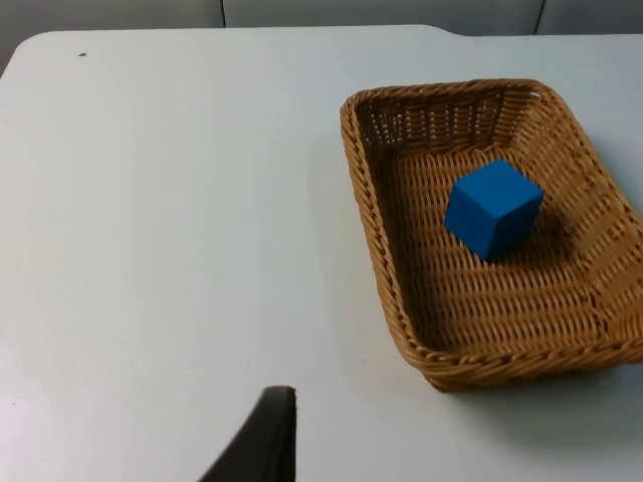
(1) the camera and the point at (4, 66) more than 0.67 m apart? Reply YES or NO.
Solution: YES
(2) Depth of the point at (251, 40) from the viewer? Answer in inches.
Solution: approx. 29.6 in
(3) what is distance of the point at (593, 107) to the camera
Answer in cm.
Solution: approx. 65.7 cm
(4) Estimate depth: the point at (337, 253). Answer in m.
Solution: approx. 0.523 m
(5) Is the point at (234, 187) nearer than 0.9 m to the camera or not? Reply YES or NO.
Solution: YES
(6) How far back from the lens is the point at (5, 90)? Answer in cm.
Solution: approx. 68.3 cm
